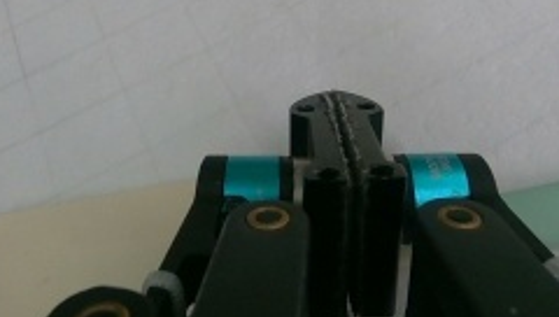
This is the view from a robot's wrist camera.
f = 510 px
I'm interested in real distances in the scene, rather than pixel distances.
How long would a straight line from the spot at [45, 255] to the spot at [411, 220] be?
roughly 8.3 cm
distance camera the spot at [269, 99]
roughly 12.3 cm
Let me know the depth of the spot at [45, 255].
roughly 11.6 cm
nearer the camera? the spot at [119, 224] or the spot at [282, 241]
the spot at [282, 241]
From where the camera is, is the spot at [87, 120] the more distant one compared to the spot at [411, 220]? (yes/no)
yes
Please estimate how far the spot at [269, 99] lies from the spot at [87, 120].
roughly 4.7 cm
